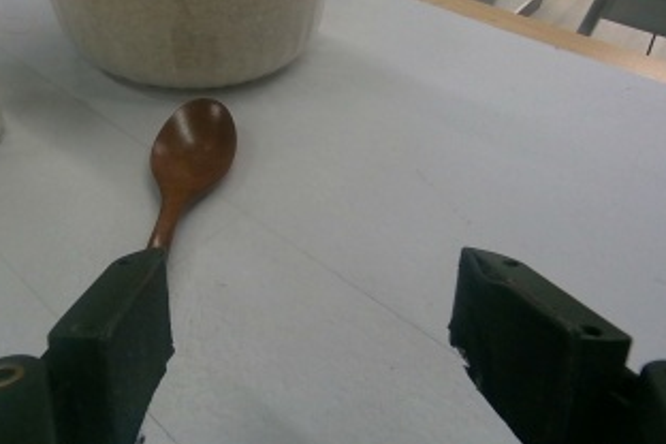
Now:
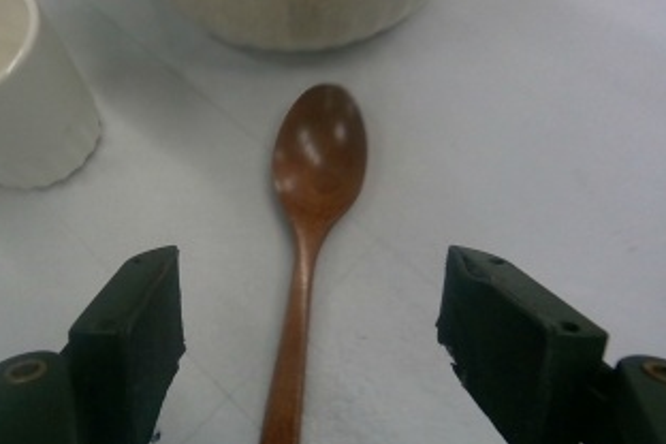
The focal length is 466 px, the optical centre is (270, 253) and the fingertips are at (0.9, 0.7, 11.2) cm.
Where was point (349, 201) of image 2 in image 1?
[217, 179]
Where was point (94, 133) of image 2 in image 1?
out of view
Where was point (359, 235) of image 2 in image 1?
[227, 209]
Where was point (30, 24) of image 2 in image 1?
out of view
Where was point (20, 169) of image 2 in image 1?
out of view
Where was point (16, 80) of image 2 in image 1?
out of view
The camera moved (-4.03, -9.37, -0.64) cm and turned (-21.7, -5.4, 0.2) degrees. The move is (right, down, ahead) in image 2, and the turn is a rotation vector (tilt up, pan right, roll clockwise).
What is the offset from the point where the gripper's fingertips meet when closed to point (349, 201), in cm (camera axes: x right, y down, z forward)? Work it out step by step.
In image 1: (217, 179)
Lens distortion: small
With the camera's turn undone = (217, 179) rotated by (21.7, 5.4, -0.2) degrees = (257, -23)
Shift in y = -23 - 201 = -224 px
Pixels from centre = -23 - 253 = -276 px
Depth = (focal length · move down - pixels from centre · move ahead) / shift = (466 · (-9.37) - (-276) · (-0.64)) / (-224) = (-4366.42 - 176.64) / (-224) = -4543.06 / (-224) = 20.3 cm
Right of the camera = (x - centre x) · depth / focal length = (349 - 270) · 20.3 / 466 = 3.4 cm
Down from the camera = (y - centre y) · depth / focal length = (201 - 253) · 20.3 / 466 = -2.3 cm
Offset = (right, down, depth) - fingertips = (3.4, -2.3, 20.3) - (0.9, 0.7, 11.2) = (2.5, -3.0, 9.1) cm
Would closing now pinch that exact spot? no
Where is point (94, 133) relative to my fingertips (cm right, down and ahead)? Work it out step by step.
In image 1: out of view, so can't triangulate
Estimated depth ≈ 21.8 cm
Right of the camera = (x - centre x) · depth / focal length = (94 - 270) · 21.8 / 466 = -8.2 cm
Down from the camera = (y - centre y) · depth / focal length = (133 - 253) · 21.8 / 466 = -5.6 cm
Offset = (right, down, depth) - fingertips = (-8.2, -5.6, 21.8) - (0.9, 0.7, 11.2) = (-9.1, -6.3, 10.6) cm
Would closing now pinch that exact spot? no
